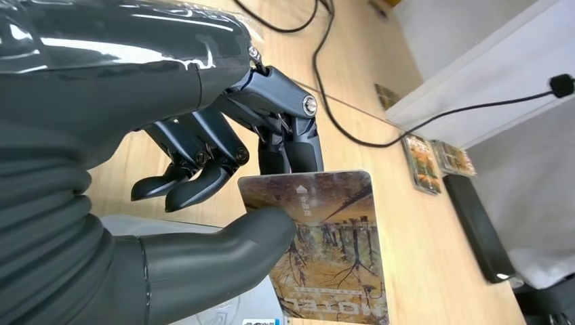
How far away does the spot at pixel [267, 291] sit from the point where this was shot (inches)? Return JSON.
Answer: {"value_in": 7.0}
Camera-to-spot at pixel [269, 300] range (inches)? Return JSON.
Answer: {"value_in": 7.0}
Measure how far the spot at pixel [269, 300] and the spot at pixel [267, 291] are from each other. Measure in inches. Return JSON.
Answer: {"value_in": 0.2}
